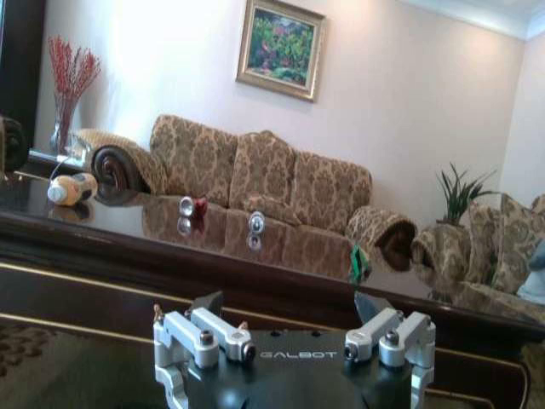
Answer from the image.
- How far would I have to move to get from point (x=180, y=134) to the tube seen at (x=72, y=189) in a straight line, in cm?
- 177.0 cm
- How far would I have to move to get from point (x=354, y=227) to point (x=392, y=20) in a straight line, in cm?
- 173.3 cm
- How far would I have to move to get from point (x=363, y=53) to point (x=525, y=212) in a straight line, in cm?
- 185.3 cm
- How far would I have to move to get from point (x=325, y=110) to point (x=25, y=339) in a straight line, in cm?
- 258.8 cm
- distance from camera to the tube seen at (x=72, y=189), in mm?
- 738 mm
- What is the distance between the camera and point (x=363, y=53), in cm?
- 283.4 cm
